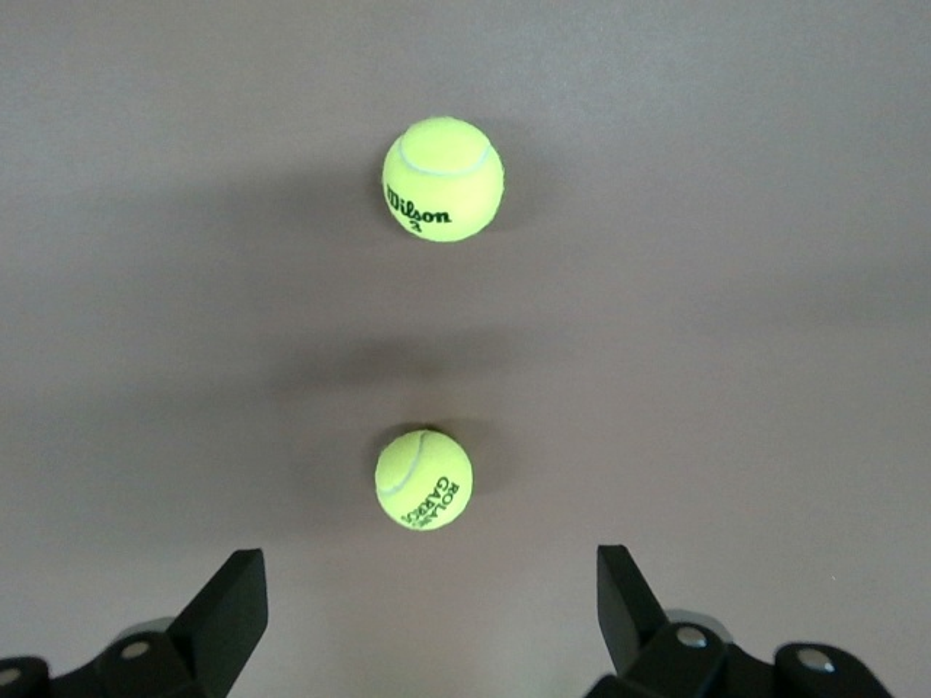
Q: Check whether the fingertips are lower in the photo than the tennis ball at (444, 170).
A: yes
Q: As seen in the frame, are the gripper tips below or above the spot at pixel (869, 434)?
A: below
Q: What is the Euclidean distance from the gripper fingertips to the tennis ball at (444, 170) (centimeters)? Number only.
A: 19.8
